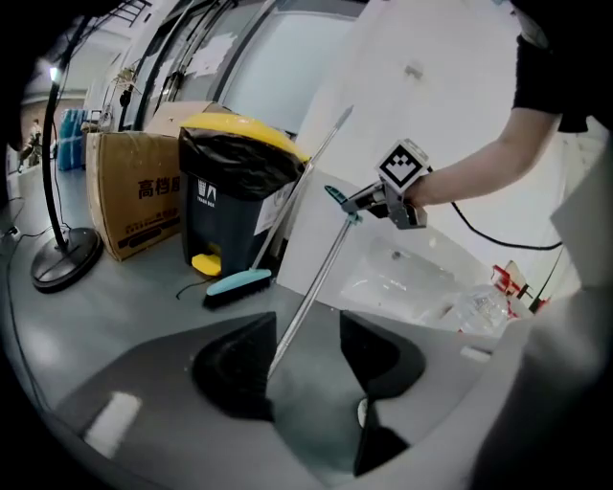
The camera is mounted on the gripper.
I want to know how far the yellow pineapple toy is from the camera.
Not in this picture
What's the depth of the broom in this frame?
18.0 inches
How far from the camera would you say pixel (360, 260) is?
20.7 inches
